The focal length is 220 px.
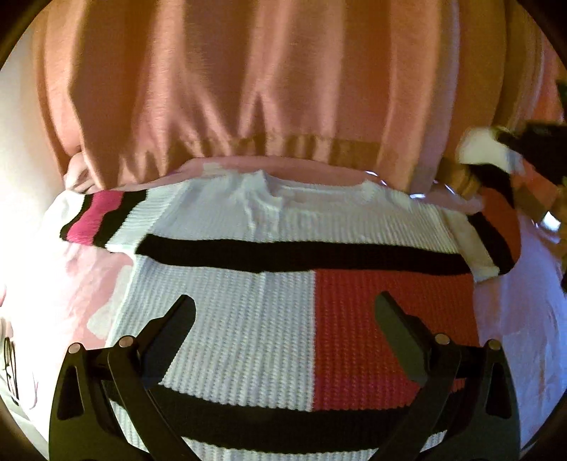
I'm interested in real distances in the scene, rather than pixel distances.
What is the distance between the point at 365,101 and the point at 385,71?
0.070 meters

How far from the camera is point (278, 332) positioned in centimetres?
18.9

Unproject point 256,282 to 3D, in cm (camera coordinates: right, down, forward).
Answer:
(-2.9, 5.7, 23.1)

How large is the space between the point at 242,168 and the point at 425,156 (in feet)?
1.146

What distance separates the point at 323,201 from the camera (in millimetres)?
339

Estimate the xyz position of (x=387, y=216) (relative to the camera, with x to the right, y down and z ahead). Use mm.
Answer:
(164, -22, 314)

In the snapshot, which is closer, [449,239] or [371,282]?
[371,282]

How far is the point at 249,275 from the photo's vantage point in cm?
23.7

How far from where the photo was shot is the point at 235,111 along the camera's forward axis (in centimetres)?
33.2

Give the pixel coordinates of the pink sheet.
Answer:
(514, 319)

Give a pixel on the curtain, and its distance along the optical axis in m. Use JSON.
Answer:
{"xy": [248, 89], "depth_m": 0.304}

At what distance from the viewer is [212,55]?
0.238 m

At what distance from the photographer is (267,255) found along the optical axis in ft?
0.847

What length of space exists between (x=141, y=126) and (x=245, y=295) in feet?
1.187

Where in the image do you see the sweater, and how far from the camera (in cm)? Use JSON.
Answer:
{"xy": [248, 319], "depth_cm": 19.8}

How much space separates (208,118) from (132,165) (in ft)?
0.642

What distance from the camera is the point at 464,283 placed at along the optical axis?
0.211m

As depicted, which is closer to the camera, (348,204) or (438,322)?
(438,322)

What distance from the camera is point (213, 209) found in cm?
31.6

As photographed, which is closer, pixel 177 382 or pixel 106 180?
pixel 177 382
